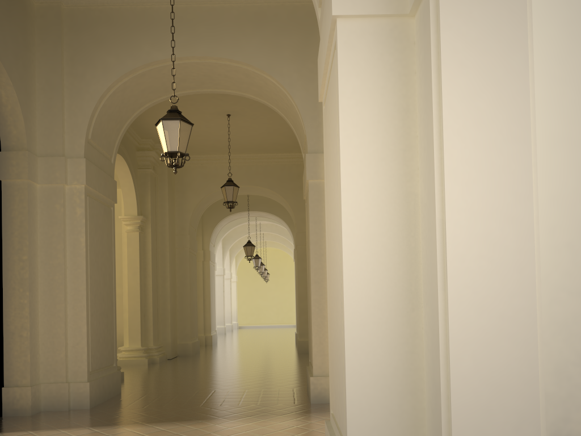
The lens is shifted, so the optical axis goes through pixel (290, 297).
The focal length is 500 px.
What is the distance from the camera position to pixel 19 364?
7.52 m

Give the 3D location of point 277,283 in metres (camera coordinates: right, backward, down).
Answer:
(-1.16, -43.15, -1.24)

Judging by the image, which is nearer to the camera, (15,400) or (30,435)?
(30,435)

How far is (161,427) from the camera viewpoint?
6.54 m

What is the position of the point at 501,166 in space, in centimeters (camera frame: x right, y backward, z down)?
(131, -309, -81)

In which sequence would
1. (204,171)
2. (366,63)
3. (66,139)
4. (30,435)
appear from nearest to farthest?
(366,63) < (30,435) < (66,139) < (204,171)

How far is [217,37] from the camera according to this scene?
8.04 metres

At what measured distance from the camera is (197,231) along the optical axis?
823 inches

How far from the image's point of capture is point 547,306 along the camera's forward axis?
4.89 m

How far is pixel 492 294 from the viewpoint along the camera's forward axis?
3079 millimetres

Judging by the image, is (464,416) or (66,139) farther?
(66,139)

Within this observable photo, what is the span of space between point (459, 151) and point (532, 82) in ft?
2.16

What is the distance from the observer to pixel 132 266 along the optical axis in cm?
1433

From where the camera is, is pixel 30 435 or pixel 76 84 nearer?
pixel 30 435

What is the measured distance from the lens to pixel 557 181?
193 inches

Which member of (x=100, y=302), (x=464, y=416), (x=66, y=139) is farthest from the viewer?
(x=100, y=302)

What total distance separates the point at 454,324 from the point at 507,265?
493 millimetres

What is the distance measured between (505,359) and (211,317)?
738 inches

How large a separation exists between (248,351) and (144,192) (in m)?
6.42

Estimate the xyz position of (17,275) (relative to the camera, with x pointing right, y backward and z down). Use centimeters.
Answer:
(-414, -754, -33)

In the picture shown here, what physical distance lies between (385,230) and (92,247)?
6194 mm

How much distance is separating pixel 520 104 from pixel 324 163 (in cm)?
203

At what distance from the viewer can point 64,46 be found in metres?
8.02
